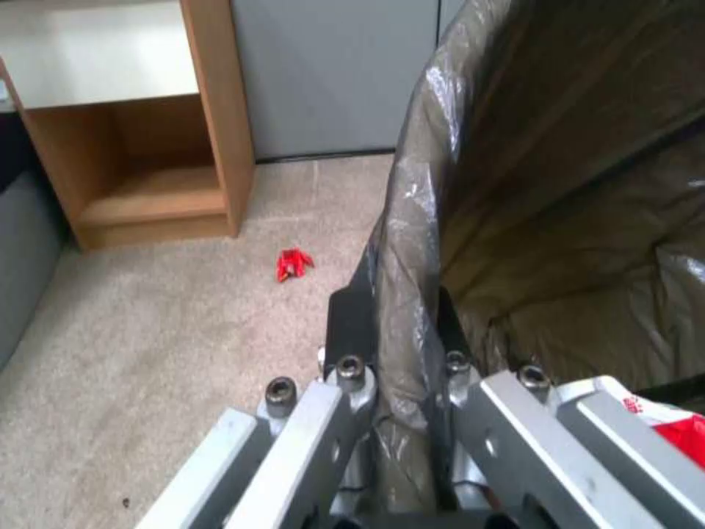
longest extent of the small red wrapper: 3 in
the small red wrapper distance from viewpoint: 33 in
